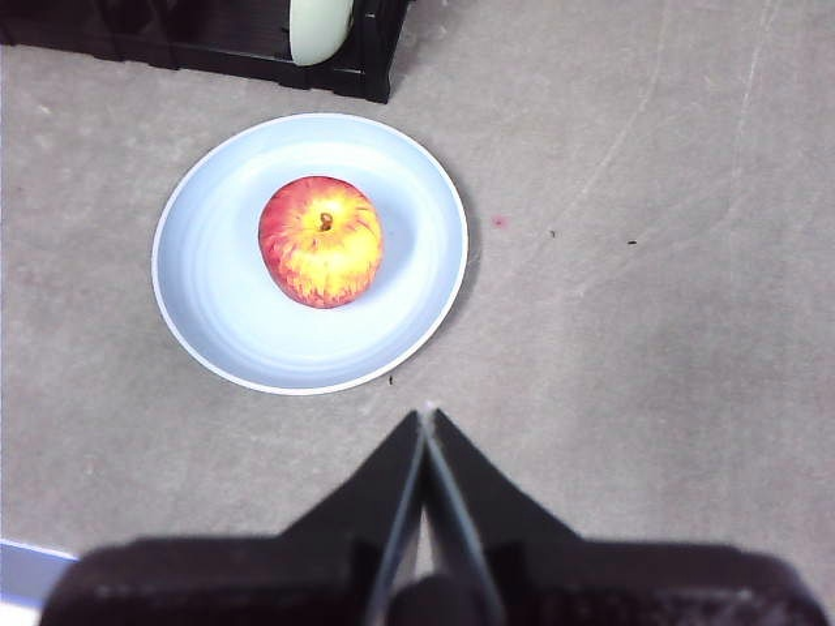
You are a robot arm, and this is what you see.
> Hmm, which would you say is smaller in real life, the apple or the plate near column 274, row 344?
apple
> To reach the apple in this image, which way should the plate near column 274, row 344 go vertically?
up
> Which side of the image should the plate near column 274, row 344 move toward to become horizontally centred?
right
